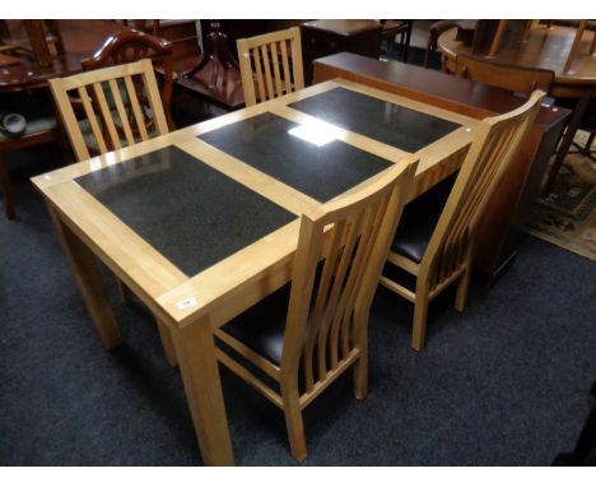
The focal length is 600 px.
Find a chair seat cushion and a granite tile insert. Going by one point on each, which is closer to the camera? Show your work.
Chair seat cushion: at (420, 221), depth ~ 237.0 cm
Granite tile insert: at (185, 208), depth ~ 184.0 cm
Compare the depths: 184.0 < 237.0
Closer to the camera: granite tile insert
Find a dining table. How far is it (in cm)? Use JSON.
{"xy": [231, 213], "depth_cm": 181.9}
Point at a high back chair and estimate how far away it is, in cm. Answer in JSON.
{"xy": [111, 120], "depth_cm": 229.0}
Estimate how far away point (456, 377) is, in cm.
232.4
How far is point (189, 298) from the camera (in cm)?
153.4
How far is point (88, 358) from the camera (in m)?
2.383
